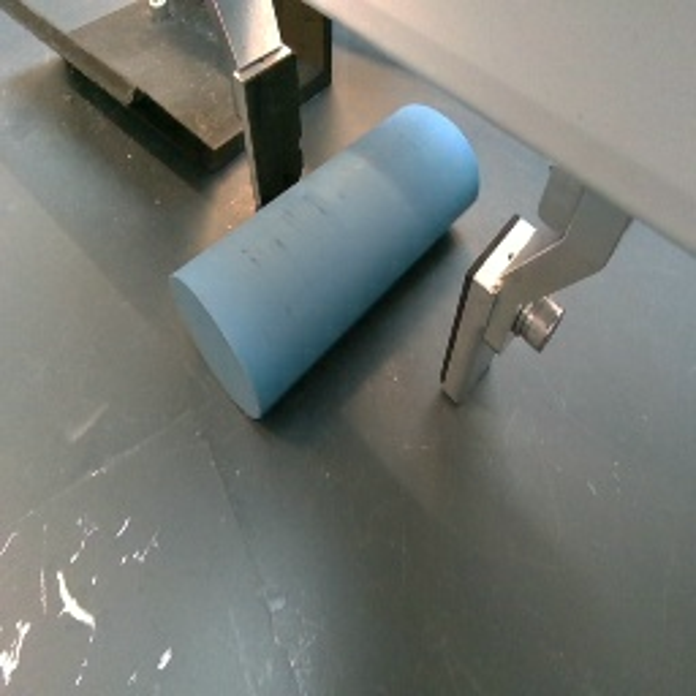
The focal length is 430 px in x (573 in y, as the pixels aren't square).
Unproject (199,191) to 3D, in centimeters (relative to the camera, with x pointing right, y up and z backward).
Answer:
(-5.7, 4.8, -17.2)

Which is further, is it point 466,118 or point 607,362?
point 466,118

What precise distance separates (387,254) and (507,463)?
0.057 meters

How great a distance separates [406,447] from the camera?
0.121 meters

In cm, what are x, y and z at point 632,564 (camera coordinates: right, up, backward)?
(7.4, -4.1, -10.7)

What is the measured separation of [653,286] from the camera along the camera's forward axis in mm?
153

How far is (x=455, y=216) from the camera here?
0.148 m

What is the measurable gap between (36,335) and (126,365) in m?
0.033

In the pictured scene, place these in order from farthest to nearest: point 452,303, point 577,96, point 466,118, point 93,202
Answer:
point 466,118, point 93,202, point 452,303, point 577,96

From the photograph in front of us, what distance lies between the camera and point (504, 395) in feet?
0.426

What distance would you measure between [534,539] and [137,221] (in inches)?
6.21

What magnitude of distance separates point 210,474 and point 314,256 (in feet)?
0.174

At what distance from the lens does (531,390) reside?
0.131 meters

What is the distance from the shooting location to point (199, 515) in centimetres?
11.1

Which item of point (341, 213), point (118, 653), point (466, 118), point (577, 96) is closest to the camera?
point (577, 96)

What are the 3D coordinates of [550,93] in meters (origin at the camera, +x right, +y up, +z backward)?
(0.032, 0.029, -0.063)

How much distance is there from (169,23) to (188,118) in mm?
75

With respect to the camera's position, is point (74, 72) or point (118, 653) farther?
point (74, 72)

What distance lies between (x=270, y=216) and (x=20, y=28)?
219 mm

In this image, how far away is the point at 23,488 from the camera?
0.113 metres

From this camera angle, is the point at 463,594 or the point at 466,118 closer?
the point at 463,594

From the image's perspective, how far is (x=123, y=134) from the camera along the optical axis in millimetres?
190

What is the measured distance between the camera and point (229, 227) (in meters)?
0.163
